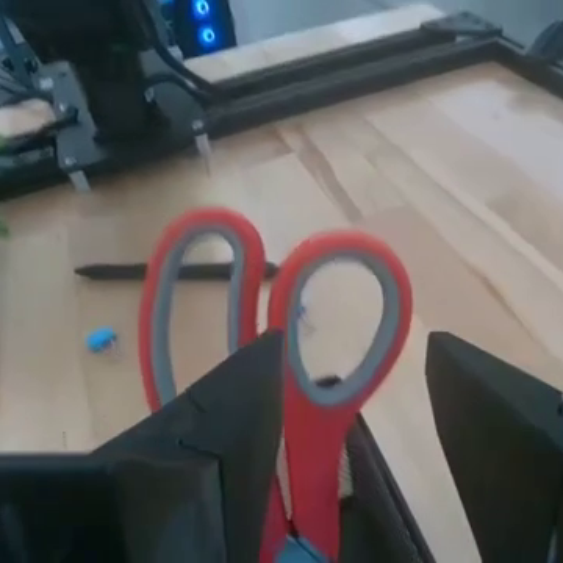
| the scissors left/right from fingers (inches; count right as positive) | -0.3 |
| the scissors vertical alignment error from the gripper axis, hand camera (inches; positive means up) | -0.9 |
